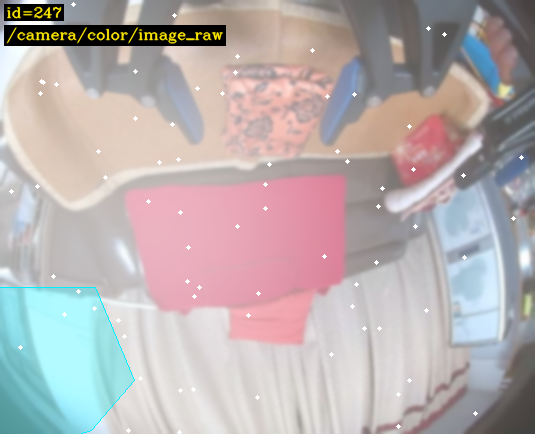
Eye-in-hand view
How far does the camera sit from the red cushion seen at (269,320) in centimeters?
87.9 cm
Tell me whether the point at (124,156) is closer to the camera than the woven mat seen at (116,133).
no
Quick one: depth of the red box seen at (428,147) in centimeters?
57.2 cm
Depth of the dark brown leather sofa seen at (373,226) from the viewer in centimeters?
87.0 cm
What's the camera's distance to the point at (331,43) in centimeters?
32.0 cm
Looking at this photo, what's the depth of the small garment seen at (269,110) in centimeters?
39.2 cm
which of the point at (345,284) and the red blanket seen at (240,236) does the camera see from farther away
the point at (345,284)
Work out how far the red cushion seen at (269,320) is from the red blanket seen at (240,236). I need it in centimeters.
47.9 cm
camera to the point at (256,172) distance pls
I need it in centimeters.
74.3 cm
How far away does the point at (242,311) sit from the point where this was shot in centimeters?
80.4 cm
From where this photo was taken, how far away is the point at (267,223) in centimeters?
76.7 cm
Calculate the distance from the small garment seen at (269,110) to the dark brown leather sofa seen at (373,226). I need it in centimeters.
75.5 cm
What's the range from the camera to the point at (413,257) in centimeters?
108.1 cm
